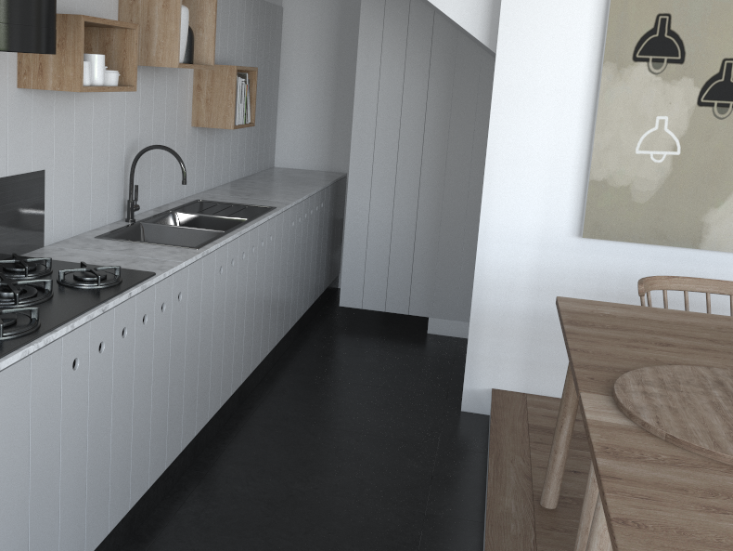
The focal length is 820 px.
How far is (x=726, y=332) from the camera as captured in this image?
267cm

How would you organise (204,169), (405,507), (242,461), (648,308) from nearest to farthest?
(648,308) → (405,507) → (242,461) → (204,169)

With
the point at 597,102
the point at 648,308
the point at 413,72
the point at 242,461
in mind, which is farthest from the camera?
the point at 413,72

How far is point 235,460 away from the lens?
3.46m

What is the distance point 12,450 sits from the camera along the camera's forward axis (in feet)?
6.54

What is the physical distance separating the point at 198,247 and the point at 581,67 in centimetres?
191

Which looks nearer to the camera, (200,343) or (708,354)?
(708,354)

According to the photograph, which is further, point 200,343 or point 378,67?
point 378,67

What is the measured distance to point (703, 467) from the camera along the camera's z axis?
1.70m

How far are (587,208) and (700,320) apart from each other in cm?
113

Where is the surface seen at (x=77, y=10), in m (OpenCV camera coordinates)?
(-1.13, -1.03, 3.06)

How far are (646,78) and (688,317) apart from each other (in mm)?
1320

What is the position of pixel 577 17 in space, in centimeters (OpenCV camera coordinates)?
(94, -116, 369)

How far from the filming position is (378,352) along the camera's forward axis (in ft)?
16.2

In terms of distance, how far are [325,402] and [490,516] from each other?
4.46 feet

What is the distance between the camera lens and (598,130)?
12.3 feet

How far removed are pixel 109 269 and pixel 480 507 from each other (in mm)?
1678

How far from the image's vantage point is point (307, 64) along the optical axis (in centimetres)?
599

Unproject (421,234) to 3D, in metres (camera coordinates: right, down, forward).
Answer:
(0.35, -0.26, 5.26)

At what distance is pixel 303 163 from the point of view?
6162 millimetres

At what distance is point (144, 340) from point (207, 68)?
1.58 metres

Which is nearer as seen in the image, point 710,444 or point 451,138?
point 710,444

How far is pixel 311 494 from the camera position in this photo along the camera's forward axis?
10.7 ft
